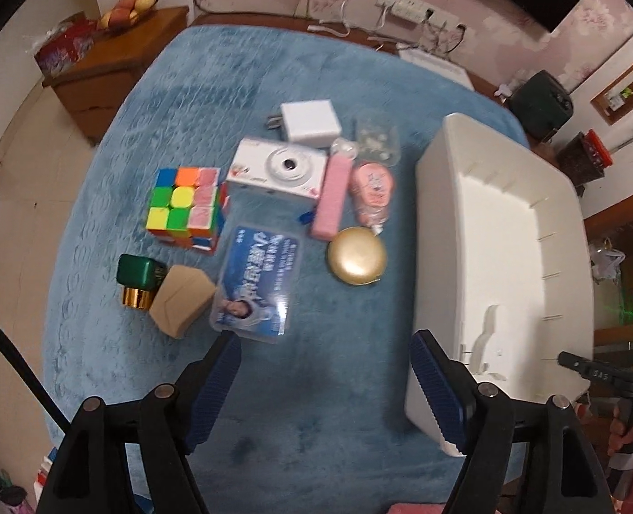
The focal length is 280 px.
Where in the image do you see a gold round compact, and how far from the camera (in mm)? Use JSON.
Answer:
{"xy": [357, 256], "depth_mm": 245}

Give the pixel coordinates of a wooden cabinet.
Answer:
(111,56)

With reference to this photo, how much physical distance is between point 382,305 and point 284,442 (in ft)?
0.52

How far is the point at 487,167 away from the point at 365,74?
21.8cm

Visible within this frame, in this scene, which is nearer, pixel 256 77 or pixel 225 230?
pixel 225 230

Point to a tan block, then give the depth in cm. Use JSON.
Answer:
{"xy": [181, 301], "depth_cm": 20.1}

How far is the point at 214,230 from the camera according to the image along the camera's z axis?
209 millimetres

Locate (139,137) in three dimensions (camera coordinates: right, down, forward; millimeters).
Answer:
(-209, -141, 254)

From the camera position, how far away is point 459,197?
200mm

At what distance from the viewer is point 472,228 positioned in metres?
0.30

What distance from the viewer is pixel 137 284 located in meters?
0.19

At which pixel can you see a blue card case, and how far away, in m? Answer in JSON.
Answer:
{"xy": [257, 285], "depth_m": 0.206}

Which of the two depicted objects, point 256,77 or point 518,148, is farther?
point 256,77

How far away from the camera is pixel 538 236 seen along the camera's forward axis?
319 mm

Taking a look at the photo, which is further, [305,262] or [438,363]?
[305,262]

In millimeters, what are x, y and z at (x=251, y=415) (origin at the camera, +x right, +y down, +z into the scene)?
(-58, 138, 207)

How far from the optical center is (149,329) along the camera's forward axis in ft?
0.69

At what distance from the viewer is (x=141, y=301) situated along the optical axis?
194mm

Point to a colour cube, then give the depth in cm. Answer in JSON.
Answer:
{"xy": [185, 206], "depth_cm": 19.2}

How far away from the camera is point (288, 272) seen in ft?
0.70

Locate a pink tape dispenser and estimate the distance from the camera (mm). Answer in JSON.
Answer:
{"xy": [372, 191], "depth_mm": 266}

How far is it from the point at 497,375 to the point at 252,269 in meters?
0.28

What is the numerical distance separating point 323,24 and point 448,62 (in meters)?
0.53
